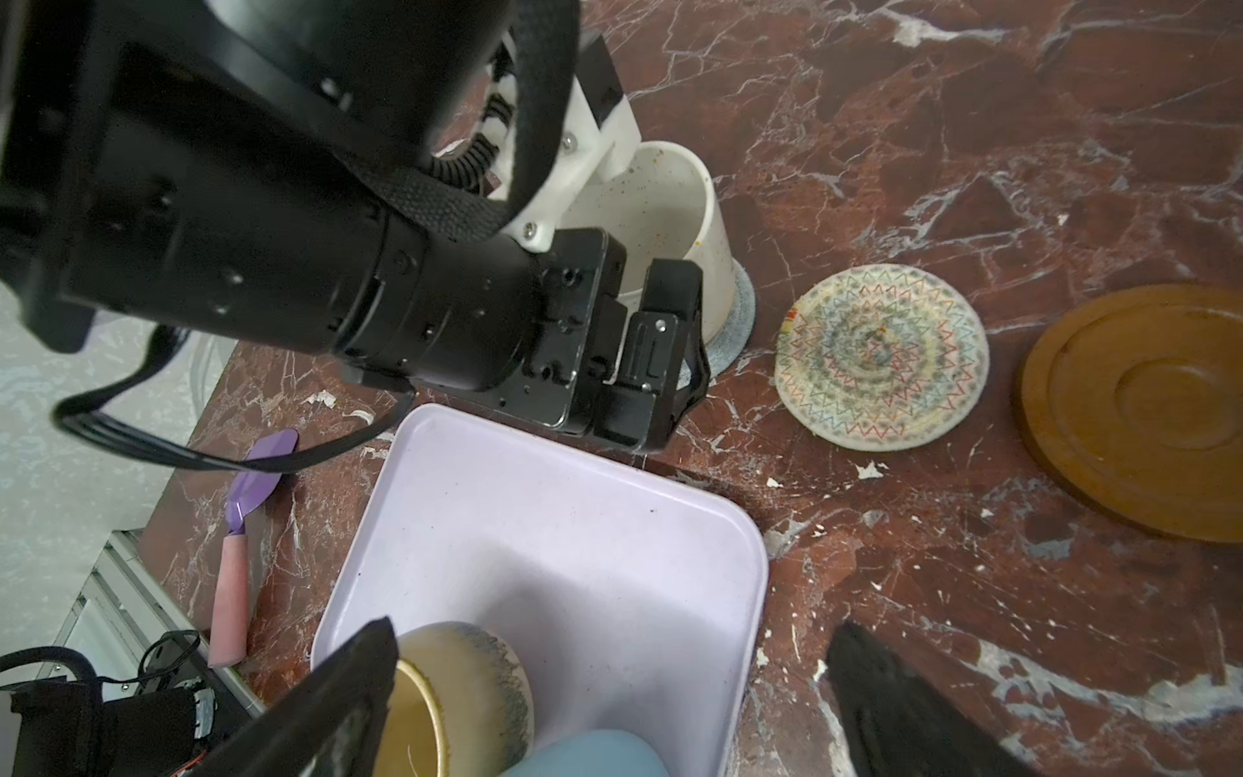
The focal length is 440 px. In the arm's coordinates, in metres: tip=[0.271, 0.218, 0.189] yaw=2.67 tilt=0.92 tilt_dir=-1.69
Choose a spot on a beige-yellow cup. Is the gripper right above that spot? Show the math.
Beige-yellow cup: pixel (459, 726)
Where the gripper would land: (734, 599)
Gap right in the picture ~ -0.118 m
Gap up in the picture ~ -0.049 m
Picture right, in the arm's axes = (cos(yaw), sin(yaw)) = (cos(2.67), sin(2.67)) = (-0.891, 0.454)
Picture up, in the arm's axes = (-sin(yaw), cos(yaw)) = (-0.454, -0.891)
Move = gap right * picture right + gap up * picture up = -0.118 * (-0.891, 0.454) + (-0.049) * (-0.454, -0.891) = (0.127, -0.010) m
Goal = tip + move = (0.271, 0.218) + (0.127, -0.010) = (0.398, 0.208) m
Distance to move = sqrt(0.127**2 + (-0.010)**2) = 0.127 m
Lined up (within 0.02 m)? 0.127 >= 0.02, so no
